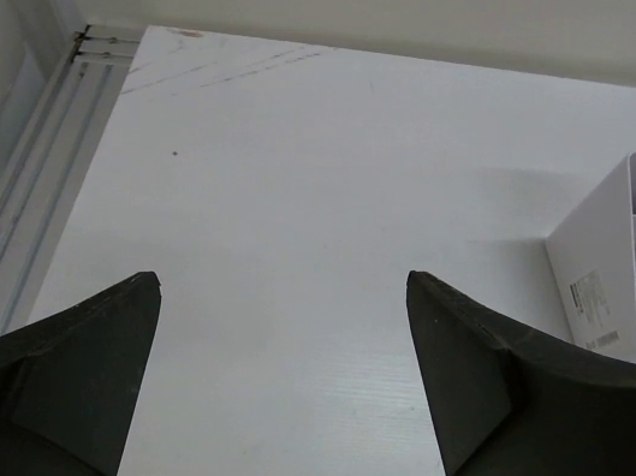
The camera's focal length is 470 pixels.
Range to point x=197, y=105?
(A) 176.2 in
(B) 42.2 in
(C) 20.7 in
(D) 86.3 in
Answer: C
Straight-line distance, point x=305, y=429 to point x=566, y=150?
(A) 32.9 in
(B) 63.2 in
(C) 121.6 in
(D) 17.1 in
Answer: D
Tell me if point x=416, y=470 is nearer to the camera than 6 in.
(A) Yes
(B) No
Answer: B
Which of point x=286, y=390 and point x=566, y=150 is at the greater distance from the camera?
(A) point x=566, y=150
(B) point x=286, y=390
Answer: A
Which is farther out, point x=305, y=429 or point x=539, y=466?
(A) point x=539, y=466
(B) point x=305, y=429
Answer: B
